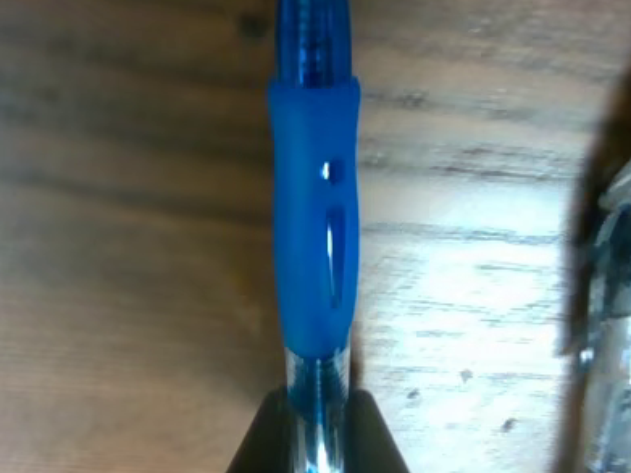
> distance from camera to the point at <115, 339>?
From the viewpoint of this photo, the point at <115, 339> is 3.6 in away.
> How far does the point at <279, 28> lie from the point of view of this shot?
The point at <279, 28> sits 2.5 in from the camera.
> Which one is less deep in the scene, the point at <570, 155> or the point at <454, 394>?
Looking at the point at <570, 155> and the point at <454, 394>, what sits nearer the lens is the point at <570, 155>.
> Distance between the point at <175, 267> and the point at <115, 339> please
Between the point at <175, 267> and the point at <115, 339>, the distance is 0.8 in.
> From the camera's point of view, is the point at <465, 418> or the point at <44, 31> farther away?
For the point at <44, 31> versus the point at <465, 418>, the deeper object is the point at <465, 418>.
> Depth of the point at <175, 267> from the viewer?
In this image, the depth of the point at <175, 267> is roughly 3.3 in.
